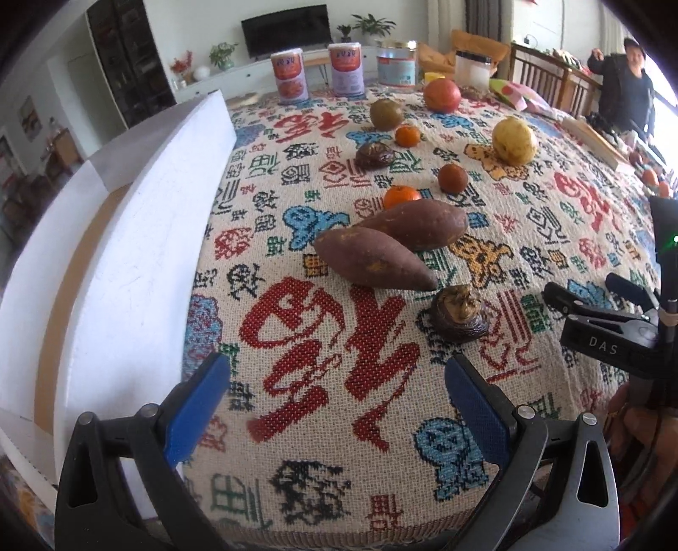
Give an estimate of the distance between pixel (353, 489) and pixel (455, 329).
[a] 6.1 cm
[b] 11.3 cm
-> [b] 11.3 cm
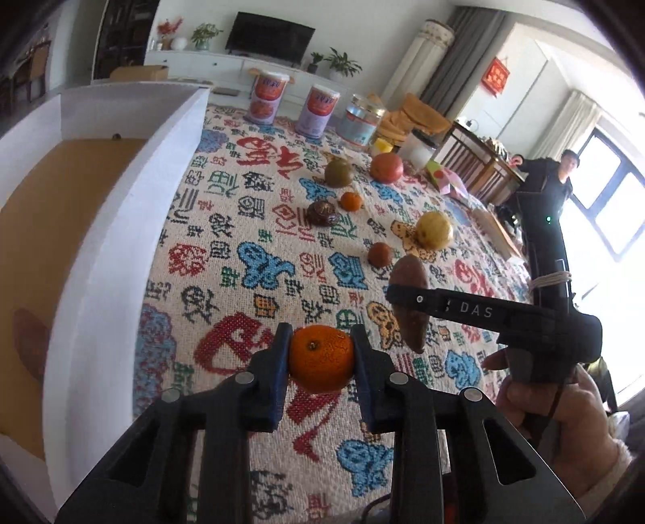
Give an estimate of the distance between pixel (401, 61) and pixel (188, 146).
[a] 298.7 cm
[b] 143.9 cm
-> [a] 298.7 cm
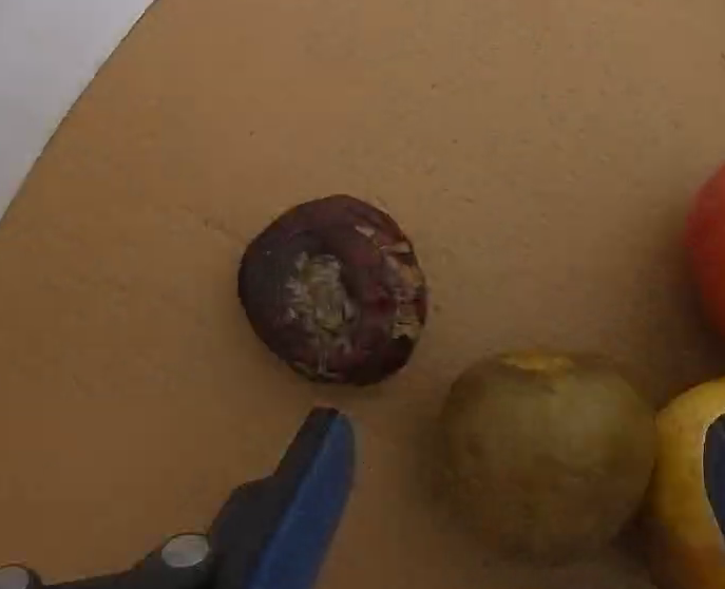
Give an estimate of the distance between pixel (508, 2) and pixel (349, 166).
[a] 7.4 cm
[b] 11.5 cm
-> [a] 7.4 cm
